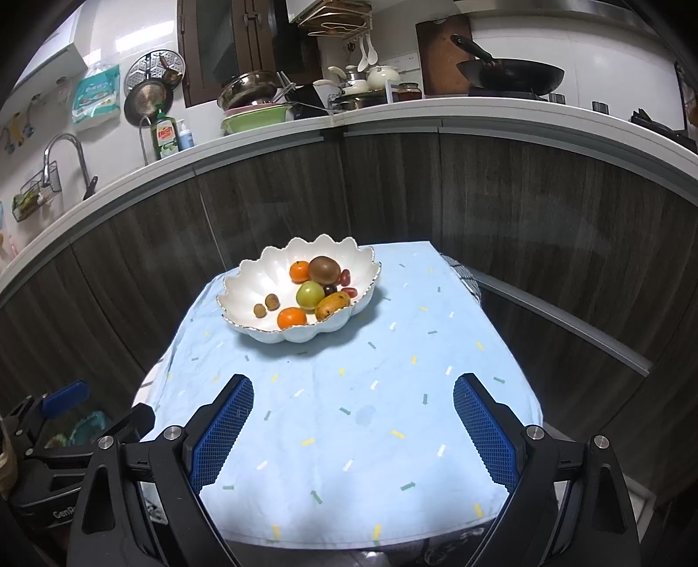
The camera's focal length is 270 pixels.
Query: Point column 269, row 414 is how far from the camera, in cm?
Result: 30.1 centimetres
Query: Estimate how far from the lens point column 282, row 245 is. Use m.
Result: 0.787 metres
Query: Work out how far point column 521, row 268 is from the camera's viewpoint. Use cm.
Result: 47.0 centimetres
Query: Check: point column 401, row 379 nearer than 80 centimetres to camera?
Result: yes
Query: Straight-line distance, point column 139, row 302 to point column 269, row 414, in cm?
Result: 56.3 centimetres
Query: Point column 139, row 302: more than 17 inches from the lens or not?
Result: yes
